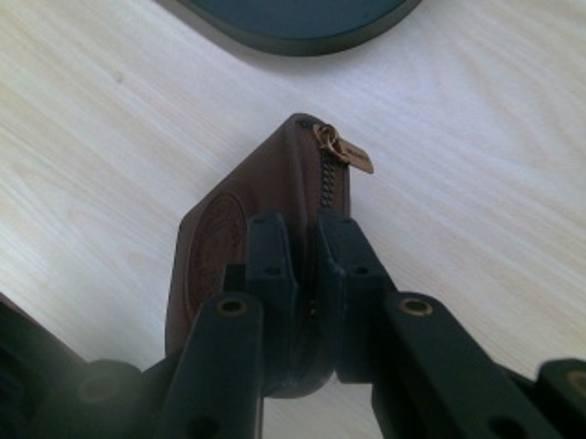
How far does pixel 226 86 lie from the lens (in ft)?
0.68

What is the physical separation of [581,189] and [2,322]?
14.70 inches

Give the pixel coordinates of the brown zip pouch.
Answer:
[242,227]

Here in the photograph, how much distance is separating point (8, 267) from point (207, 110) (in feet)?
0.51

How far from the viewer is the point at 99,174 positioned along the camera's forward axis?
218 mm

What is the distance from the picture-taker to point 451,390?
0.171 feet

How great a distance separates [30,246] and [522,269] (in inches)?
10.71

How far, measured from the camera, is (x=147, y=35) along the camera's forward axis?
20.6 cm

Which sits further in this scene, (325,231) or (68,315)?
(68,315)

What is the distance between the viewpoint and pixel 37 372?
275mm

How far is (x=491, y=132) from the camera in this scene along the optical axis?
0.20m

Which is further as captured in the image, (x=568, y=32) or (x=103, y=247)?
(x=103, y=247)

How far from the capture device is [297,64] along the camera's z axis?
0.664 ft

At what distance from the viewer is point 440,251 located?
0.21 m

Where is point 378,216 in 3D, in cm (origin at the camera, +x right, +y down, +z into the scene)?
(4.3, -0.1, 20.9)

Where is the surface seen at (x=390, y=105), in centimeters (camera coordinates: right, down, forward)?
(4.8, -5.7, 20.1)

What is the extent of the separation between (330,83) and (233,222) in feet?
0.29
